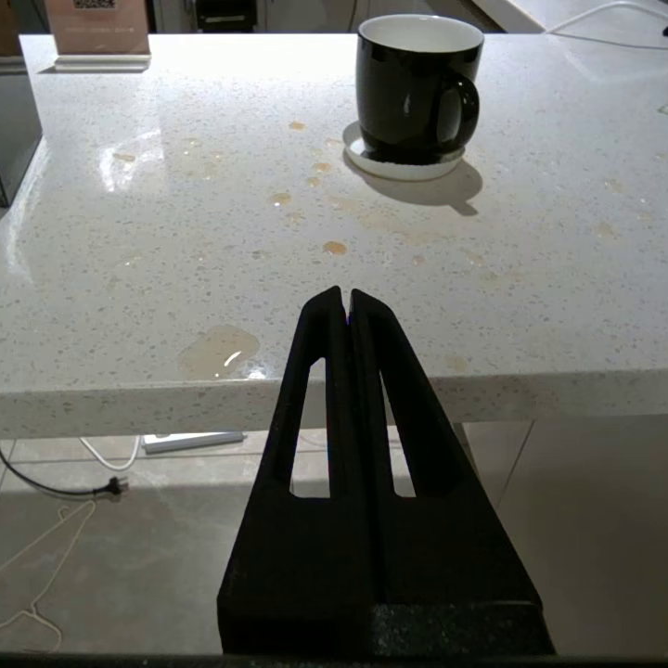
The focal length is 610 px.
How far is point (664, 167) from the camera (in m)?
0.51
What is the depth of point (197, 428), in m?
0.33
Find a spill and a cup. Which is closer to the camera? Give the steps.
Spill: pixel (219, 350), depth ≈ 33.4 cm
Cup: pixel (415, 89), depth ≈ 43.5 cm
Compare the depths: 33.4 < 43.5
Closer: spill
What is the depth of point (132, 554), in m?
1.16
